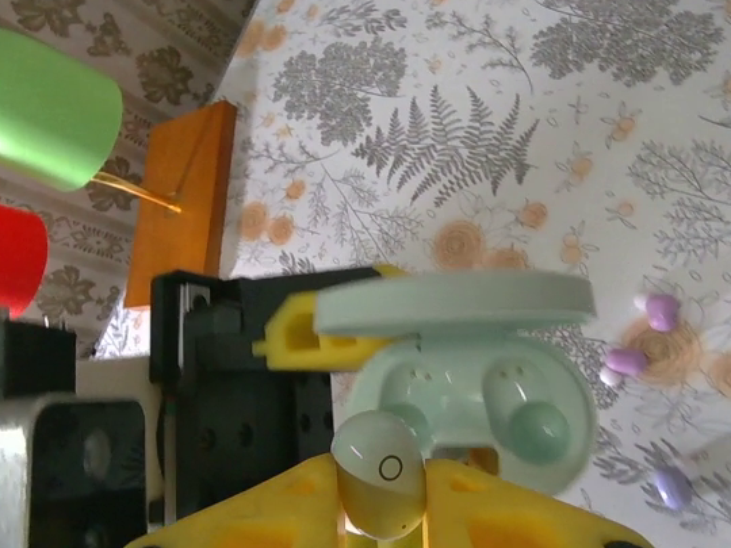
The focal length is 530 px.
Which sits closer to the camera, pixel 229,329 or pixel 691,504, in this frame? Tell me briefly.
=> Should be pixel 229,329.
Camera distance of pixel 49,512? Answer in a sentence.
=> It's about 8.8 cm away.
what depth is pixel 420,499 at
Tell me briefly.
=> 8.2 cm.
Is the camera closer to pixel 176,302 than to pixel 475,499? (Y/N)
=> N
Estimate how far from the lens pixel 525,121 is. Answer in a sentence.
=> The camera is 37.9 cm from pixel 525,121.
